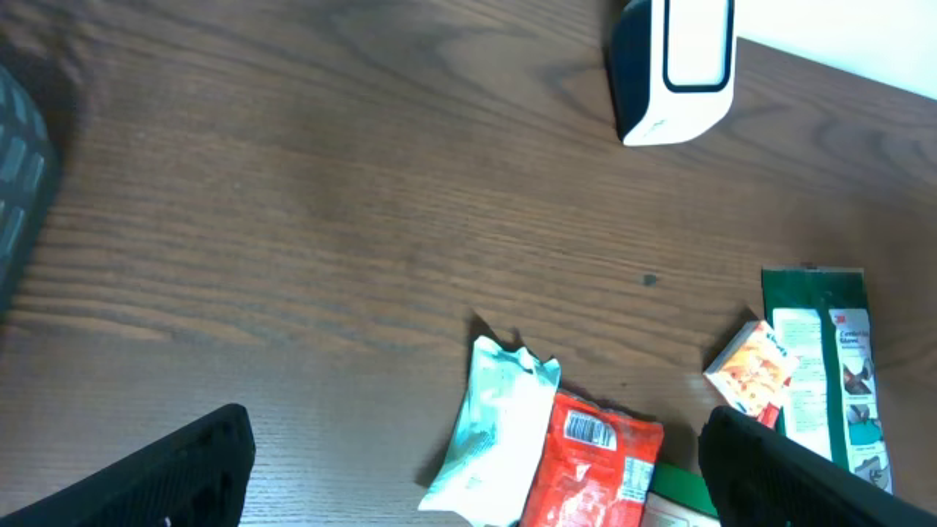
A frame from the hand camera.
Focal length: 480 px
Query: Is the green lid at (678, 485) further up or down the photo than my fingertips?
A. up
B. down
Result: B
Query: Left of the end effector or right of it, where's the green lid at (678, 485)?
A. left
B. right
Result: B
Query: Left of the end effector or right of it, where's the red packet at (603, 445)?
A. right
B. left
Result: A
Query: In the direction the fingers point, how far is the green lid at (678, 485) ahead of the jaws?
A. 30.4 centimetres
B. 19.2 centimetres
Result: B
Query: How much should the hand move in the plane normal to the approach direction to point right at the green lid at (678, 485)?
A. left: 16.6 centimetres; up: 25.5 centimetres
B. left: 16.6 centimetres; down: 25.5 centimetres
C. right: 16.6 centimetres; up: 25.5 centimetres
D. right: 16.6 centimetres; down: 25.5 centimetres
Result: D
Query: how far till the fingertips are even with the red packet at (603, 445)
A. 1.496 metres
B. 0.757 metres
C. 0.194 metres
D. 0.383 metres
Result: C
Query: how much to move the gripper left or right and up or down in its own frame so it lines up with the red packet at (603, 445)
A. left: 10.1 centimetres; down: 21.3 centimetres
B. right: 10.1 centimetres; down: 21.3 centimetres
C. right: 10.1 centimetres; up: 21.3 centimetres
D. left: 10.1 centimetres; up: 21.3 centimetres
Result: B
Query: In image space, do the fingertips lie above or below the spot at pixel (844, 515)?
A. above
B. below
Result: A
